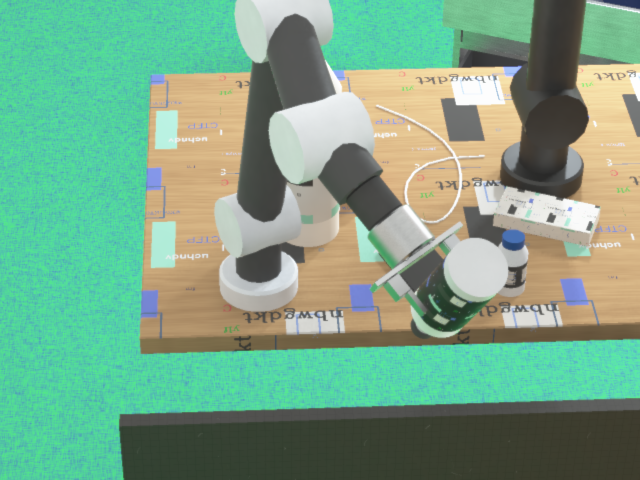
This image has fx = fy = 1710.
How much does the box at [547, 216] measure along its longest side?
=> Estimated 0.14 m.
What's the range from the camera to the box at [547, 216]?
=> The camera is 2.40 m from the box at [547, 216].
Give an estimate of the distance between the bottle at [514, 262] and the box at [547, 216].
=> ~0.17 m
Depth to the bottle at [514, 262], please.
=> Maybe 2.26 m.
